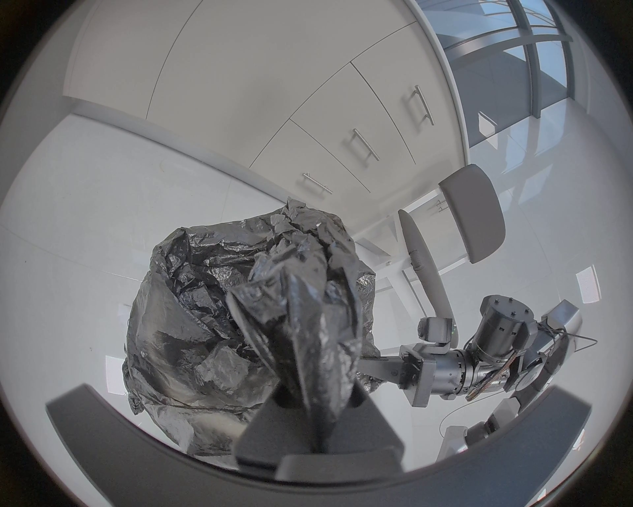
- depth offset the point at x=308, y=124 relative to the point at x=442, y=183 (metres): -0.09
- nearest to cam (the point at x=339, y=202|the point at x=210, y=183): point at x=210, y=183
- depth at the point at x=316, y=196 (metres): 0.69
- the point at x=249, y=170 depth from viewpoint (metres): 0.54
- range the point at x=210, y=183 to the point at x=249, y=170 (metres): 0.14
